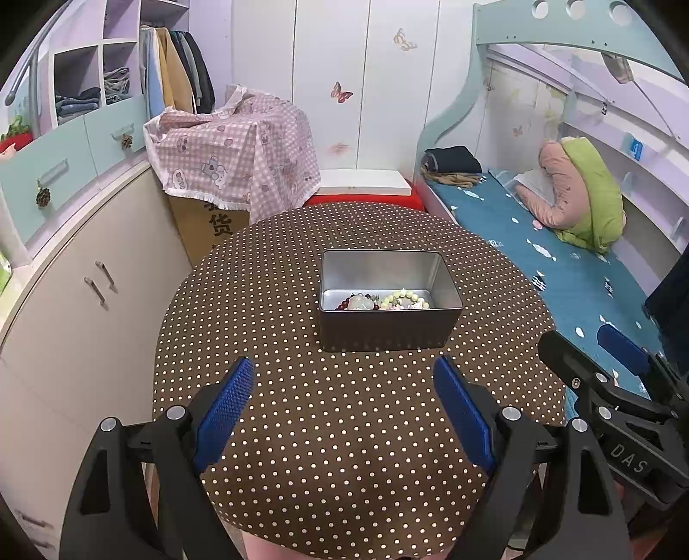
From the camera's point of view, how much farther is the surface at (405, 108) than the surface at (548, 301)?
Answer:
About 56.8 centimeters.
Along the viewing direction, how far away is the surface at (426, 111)?
Answer:
About 131.9 centimeters.
distance camera the surface at (125, 341)
Answer:
About 63.7 centimeters.
Could you estimate how far the surface at (371, 275) is from the camera?
Answer:
About 33.8 centimeters.
please estimate depth for the surface at (260, 244)
Answer:
About 43.0 centimeters.
the depth at the surface at (311, 506)?
Answer:
About 17.0 centimeters.
How far is the surface at (548, 301) from the surface at (371, 275)?
Answer:
About 80.2 centimeters.
